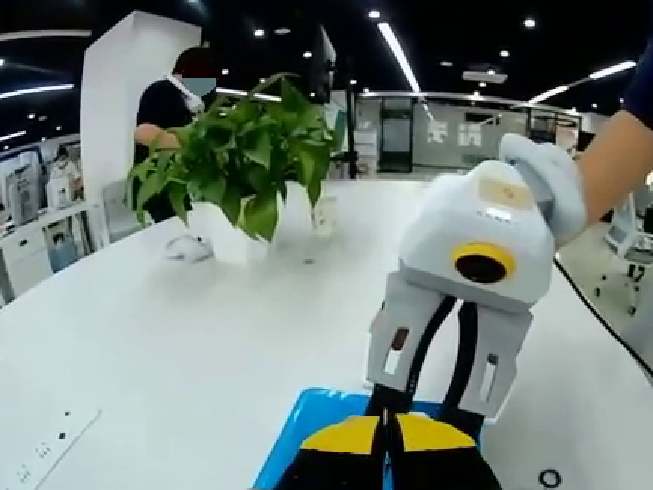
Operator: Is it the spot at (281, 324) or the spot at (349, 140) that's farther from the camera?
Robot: the spot at (349, 140)
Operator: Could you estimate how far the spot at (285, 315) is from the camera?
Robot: 41.7 cm
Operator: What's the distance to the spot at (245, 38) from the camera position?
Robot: 349.5 cm
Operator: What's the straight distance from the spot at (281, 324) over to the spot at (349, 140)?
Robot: 155.5 cm
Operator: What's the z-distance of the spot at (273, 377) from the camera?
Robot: 29.9 cm
